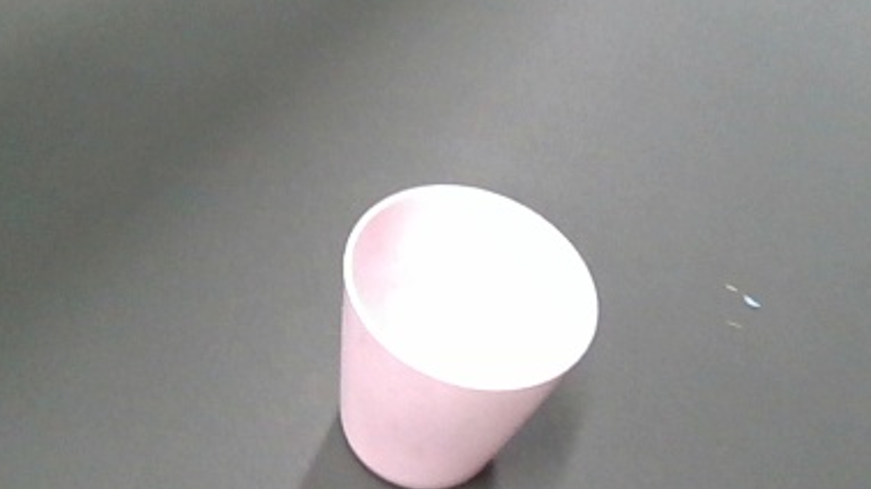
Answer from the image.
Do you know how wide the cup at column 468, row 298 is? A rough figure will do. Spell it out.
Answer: seven centimetres
